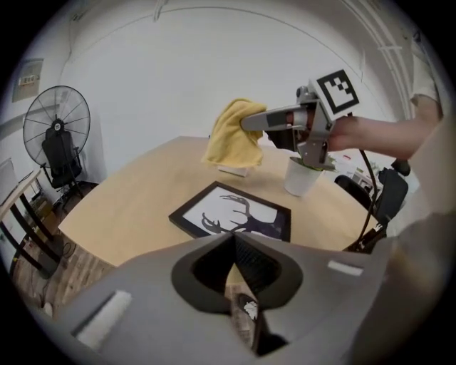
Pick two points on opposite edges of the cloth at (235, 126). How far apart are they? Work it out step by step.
Real size: about 13.1 cm
Endpoints: (230, 168), (240, 98)
Size in pixels = sqrt((240 - 230)^2 + (168 - 98)^2) = 71 px
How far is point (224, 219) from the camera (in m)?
0.188
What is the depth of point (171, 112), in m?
0.794
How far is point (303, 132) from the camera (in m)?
0.151
